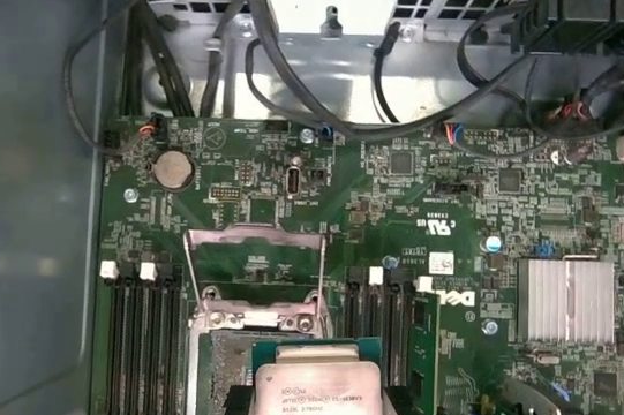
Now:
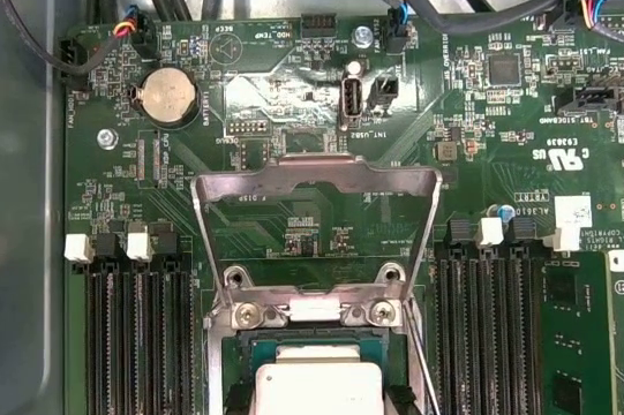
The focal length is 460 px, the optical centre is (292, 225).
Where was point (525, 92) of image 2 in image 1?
[414, 180]
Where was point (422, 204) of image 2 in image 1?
[339, 252]
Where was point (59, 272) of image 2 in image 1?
[93, 283]
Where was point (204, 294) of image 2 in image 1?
[189, 303]
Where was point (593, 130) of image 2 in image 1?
[459, 209]
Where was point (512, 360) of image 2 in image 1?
[390, 360]
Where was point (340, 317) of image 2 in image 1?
[278, 325]
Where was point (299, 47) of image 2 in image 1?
[263, 140]
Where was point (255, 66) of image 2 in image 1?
[233, 151]
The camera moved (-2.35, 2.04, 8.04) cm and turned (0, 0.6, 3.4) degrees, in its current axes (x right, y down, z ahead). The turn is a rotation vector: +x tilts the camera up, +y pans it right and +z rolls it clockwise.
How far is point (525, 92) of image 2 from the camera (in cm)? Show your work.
Match in image 1: (414, 180)
Lens distortion: small
Without the rotation = (414, 180) rotated by (0, -0.6, -3.4) degrees = (406, 173)
Disparity in x = 406 − 525 = -119 px
Pixels from centre = 406 − 292 = 114 px
Depth = (focal length × move right − pixels from centre × move ahead) ÷ disparity = (460 × (-2.35) − 114 × 8.04) ÷ (-119) = (-1081 − 916.56) ÷ (-119) = -1997.56 ÷ (-119) = 16.8 cm
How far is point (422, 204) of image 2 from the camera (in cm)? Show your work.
Match in image 1: (339, 252)
Lens distortion: small
Without the rotation = (339, 252) rotated by (0, -0.6, -3.4) degrees = (336, 249)
Disparity in x = 336 − 422 = -86 px
Pixels from centre = 336 − 292 = 44 px
Depth = (focal length × move right − pixels from centre × move ahead) ÷ disparity = (460 × (-2.35) − 44 × 8.04) ÷ (-86) = (-1081 − 353.76) ÷ (-86) = -1434.76 ÷ (-86) = 16.7 cm
